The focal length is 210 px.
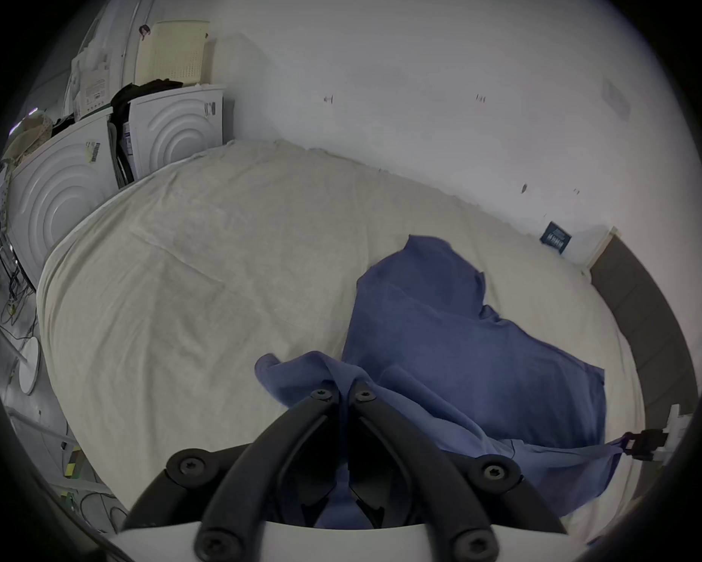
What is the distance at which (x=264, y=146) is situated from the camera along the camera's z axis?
2.566 feet

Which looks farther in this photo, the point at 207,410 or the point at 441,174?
the point at 441,174

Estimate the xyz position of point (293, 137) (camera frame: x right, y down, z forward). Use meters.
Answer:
(-0.292, -0.745, 0.931)

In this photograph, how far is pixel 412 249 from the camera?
350 millimetres

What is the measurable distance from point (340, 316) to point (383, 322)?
5.5 cm

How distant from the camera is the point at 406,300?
0.261 m

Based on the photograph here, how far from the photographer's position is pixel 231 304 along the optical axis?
239mm

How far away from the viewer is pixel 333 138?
2.905 ft

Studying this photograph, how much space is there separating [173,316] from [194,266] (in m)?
0.089

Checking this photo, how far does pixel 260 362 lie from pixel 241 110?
1392 millimetres

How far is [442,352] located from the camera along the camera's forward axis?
8.71 inches

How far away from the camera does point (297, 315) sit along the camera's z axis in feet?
0.816

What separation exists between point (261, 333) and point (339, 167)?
655mm

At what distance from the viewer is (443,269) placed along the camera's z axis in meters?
0.315

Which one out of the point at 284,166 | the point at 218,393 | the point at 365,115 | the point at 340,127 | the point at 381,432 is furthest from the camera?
the point at 340,127

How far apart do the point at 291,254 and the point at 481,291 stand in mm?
303

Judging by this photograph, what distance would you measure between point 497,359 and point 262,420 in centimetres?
29.4

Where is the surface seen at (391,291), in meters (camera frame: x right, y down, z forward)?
(0.050, 0.013, 0.267)

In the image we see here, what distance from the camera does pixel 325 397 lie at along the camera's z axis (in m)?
0.085

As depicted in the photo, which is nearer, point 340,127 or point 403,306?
point 403,306

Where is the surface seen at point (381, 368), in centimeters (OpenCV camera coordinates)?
(3.2, 8.9, 20.6)

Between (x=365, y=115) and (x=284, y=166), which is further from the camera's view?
(x=365, y=115)

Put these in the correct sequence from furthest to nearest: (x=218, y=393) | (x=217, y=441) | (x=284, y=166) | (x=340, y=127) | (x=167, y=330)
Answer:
1. (x=340, y=127)
2. (x=284, y=166)
3. (x=167, y=330)
4. (x=218, y=393)
5. (x=217, y=441)
